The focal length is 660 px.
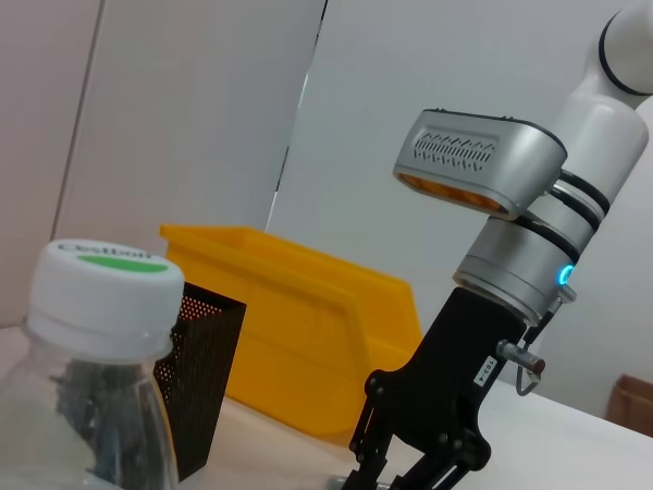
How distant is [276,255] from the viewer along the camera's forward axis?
65.4cm

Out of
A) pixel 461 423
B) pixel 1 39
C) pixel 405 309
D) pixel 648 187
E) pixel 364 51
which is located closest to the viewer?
pixel 461 423

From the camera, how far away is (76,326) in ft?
0.443

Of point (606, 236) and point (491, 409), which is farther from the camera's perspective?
point (606, 236)

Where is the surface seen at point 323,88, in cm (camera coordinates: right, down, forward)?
(-0.4, -21.7, 92.5)

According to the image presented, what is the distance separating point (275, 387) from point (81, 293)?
40.0 centimetres

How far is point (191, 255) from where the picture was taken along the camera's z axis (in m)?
0.541

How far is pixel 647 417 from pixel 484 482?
6.840 ft

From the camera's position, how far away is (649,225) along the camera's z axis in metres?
2.490

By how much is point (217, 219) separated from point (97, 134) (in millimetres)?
253

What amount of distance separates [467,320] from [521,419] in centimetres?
35.4

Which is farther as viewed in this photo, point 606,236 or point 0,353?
point 606,236

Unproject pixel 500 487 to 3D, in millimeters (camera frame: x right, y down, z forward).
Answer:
(135, 188, 520)

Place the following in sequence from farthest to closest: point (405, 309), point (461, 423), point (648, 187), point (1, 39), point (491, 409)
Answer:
point (648, 187), point (491, 409), point (405, 309), point (1, 39), point (461, 423)

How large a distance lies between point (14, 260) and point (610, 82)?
47.1cm

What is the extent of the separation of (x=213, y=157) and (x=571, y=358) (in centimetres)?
220.7

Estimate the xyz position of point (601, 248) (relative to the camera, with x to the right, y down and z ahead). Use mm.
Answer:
(1038, 15, 2553)

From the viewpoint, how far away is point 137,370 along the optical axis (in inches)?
5.78

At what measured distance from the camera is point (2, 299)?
55.2 cm

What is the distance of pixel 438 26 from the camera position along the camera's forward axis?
86.7 centimetres

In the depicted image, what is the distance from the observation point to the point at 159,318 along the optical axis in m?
0.144

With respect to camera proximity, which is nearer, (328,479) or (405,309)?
(328,479)

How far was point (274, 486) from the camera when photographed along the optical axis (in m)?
0.425
